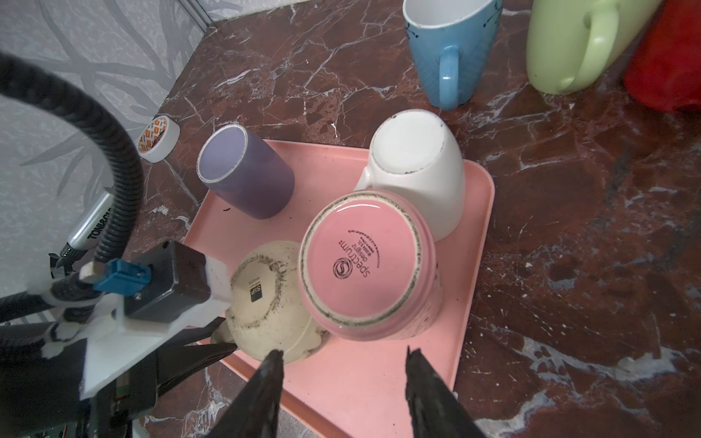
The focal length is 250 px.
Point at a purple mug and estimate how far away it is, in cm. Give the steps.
Position in the image: (243, 178)
Endpoints: (225, 201), (267, 144)
Size in pixels = sqrt((267 - 225)^2 + (201 - 144)^2) = 71 px
True size: about 8.0 cm
Depth = focal length * true size / size in pixels = 250 * 8.0 / 71 = 28.2 cm
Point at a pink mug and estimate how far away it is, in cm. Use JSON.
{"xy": [364, 265], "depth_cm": 14.3}
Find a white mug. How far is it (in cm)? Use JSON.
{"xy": [413, 152], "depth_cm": 16.8}
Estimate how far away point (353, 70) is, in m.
0.38
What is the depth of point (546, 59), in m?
0.22
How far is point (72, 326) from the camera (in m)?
0.12
